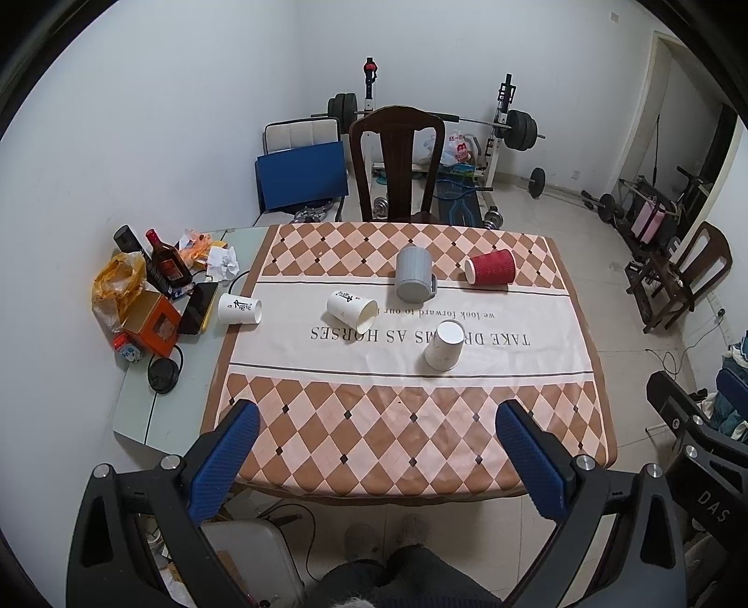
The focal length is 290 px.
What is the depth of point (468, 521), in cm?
90.9
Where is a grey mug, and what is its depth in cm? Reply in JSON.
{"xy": [414, 279], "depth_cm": 57.7}
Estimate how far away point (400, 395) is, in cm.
51.8
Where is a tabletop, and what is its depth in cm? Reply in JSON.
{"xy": [356, 449], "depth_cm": 46.2}
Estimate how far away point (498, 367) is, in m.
0.545
